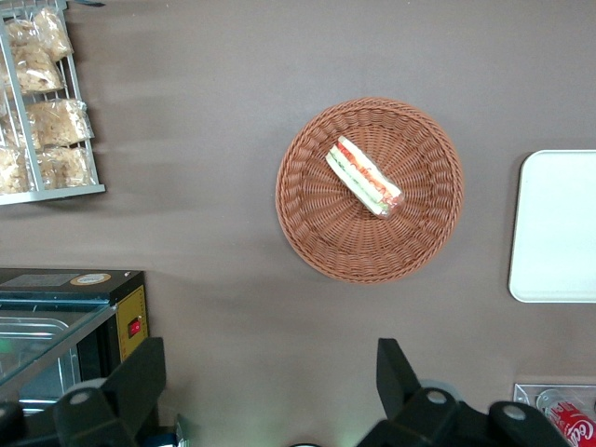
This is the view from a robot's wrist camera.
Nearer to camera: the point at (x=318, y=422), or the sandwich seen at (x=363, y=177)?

the sandwich seen at (x=363, y=177)

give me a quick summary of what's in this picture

A robot camera looks down on a grey surface with a wrapped sandwich in a round wicker basket, a white tray, a rack of bagged food, a black machine with a yellow panel, and a red can.

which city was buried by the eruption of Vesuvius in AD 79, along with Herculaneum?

Pompeii

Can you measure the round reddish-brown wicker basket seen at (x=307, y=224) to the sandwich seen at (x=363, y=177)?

5.6 inches

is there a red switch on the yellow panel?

Yes, there's a red switch on the yellow panel.

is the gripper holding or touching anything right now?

No, the gripper doesn't appear to be holding or touching anything.

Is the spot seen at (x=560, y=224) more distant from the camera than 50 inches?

no

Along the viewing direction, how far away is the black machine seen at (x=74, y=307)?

21.9 inches

